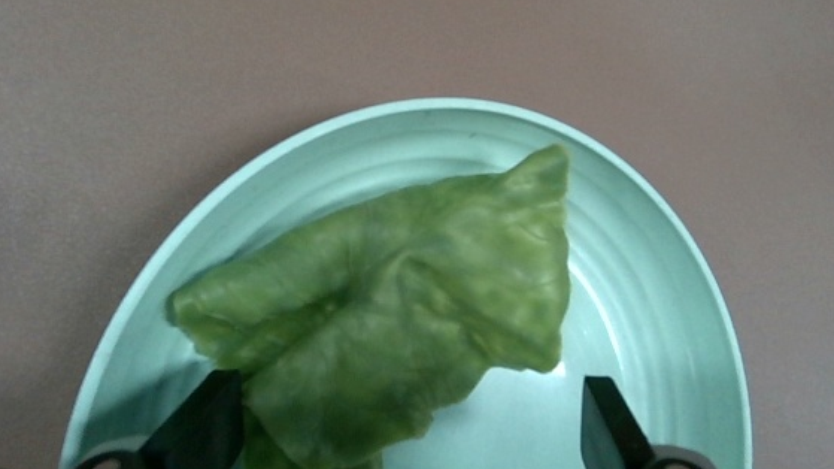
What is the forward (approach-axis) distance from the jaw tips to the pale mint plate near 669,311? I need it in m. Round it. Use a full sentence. The forward distance from the fingertips along the gripper's axis to the pale mint plate near 669,311 is 0.04 m.
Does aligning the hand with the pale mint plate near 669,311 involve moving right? Yes.
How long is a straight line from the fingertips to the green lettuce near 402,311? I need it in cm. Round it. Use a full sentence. The green lettuce near 402,311 is located 3 cm from the end effector's fingertips.
